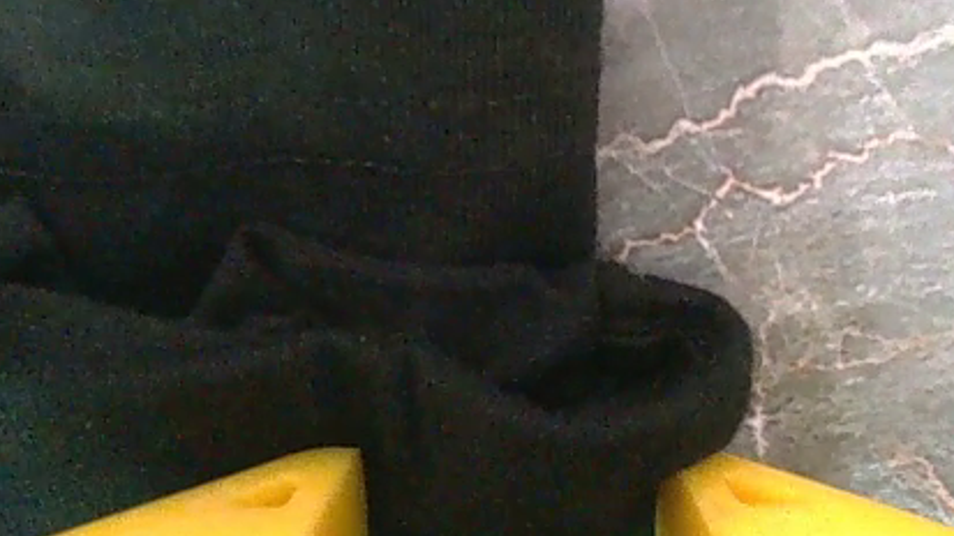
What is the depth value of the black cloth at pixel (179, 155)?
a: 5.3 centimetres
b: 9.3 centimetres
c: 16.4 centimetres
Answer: b
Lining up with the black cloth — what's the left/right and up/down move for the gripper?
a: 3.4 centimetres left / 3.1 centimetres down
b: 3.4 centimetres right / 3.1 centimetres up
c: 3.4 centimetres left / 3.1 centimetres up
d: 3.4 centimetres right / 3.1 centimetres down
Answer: c
